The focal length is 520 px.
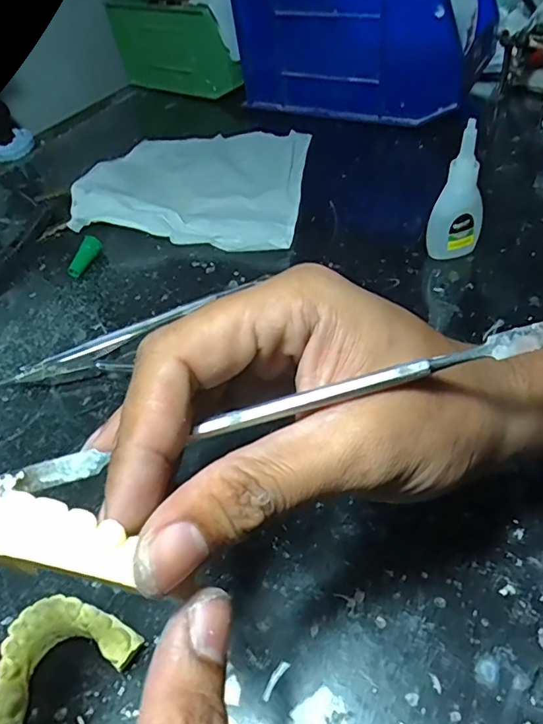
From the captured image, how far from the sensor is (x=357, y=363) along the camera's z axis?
0.142m

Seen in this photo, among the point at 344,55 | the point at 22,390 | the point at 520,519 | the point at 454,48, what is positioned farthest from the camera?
the point at 344,55

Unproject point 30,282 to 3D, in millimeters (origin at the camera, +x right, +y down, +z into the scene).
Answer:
(-175, -57, 384)

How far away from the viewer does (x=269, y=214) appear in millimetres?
398

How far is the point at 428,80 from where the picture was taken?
435 millimetres

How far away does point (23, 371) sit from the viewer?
1.036ft

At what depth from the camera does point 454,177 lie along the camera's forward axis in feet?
1.006

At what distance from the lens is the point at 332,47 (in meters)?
0.462

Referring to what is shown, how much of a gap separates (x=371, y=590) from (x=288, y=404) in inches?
4.51

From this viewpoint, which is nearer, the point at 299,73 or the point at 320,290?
the point at 320,290

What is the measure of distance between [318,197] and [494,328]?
0.187m

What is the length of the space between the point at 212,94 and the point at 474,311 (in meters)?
0.413

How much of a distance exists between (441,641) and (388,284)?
214mm

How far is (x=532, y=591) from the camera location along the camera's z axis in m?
0.202

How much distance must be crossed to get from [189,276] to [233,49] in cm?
27.7

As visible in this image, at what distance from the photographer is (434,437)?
0.473ft

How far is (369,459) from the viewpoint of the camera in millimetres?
134

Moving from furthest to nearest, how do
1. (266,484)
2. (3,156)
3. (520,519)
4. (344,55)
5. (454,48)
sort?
(3,156)
(344,55)
(454,48)
(520,519)
(266,484)

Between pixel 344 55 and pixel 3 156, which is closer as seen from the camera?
pixel 344 55

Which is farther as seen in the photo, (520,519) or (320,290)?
(520,519)

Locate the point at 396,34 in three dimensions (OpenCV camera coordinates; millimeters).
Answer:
(102, -266, 423)

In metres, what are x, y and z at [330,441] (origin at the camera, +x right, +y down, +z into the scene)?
(0.016, 0.021, 0.134)

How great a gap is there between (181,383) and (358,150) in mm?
391
